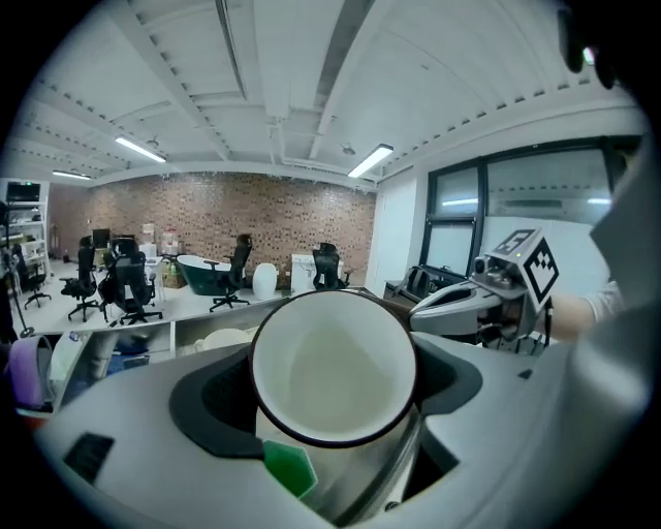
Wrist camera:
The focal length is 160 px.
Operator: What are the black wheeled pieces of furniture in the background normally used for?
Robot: Sitting at a desk
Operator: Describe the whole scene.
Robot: A grey gripper with black pads holds a white round container in the foreground. Behind it is a bright room with black office chairs, a brick wall and a white ceiling with strip lights. On the right are dark-framed windows and another device carrying a black-and-white patterned marker.
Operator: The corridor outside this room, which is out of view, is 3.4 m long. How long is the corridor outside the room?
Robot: 3.4 m
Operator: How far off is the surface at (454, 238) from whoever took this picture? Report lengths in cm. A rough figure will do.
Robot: 201 centimeters
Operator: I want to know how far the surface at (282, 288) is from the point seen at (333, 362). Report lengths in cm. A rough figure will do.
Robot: 355 centimeters
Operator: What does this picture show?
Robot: A wide-angle view from a gripper holding a white, dark-rimmed container in an office-like room with a brick wall.
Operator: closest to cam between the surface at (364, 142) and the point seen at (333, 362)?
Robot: The point seen at (333, 362)
